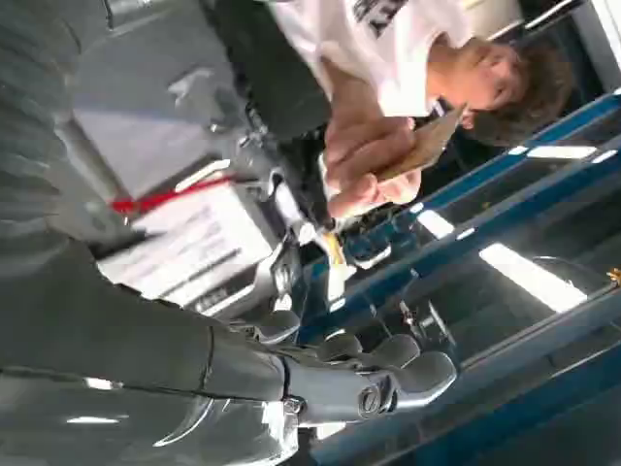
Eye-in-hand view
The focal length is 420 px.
When you look at this photo, can you tell me which of the two, the spot at pixel [609, 363] or the spot at pixel [89, 235], is positioned farther away from the camera that took it? Tell me briefly.
Answer: Farther: the spot at pixel [609, 363]
Quick one: depth of the spot at pixel [249, 133]? Tell me briefly.
Answer: Approximately 207 cm.
Compute the depth of the spot at pixel [499, 435] in camera coordinates. Tell me briefly.
Answer: Close to 200 cm.
Tell me the distance between the spot at pixel [249, 133] and the spot at pixel [89, 235]. Tell me briefly.
Answer: My estimate is 100 cm.
